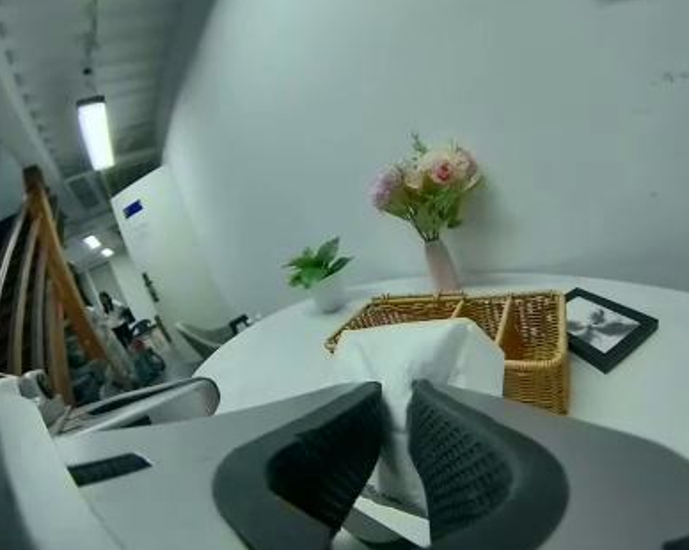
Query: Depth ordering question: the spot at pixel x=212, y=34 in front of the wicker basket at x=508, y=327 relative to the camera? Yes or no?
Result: No
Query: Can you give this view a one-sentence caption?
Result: A gripper holds a soft white pack in front of a wicker basket on a round white table.
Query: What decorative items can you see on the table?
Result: Flowers in a pink vase, a small potted plant and a black-framed picture
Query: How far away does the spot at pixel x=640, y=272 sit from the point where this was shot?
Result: 32.7 cm
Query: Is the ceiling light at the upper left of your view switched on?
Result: Yes, it's lit.
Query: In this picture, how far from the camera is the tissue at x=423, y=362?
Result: 11.3 cm
